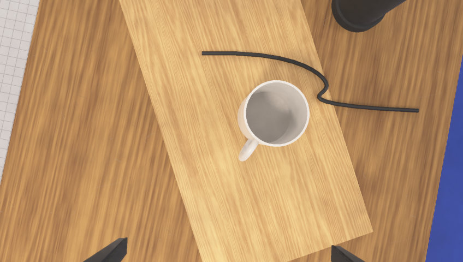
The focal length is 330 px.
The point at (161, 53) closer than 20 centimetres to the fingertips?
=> no
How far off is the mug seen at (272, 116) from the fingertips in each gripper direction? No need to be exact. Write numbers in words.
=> right by nine centimetres, then up by eight centimetres, then forward by thirty-nine centimetres
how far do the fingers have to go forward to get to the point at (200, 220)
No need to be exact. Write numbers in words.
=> thirty-nine centimetres
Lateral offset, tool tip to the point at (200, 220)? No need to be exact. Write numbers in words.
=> left by three centimetres
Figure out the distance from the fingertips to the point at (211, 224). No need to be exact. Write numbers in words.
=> forty centimetres
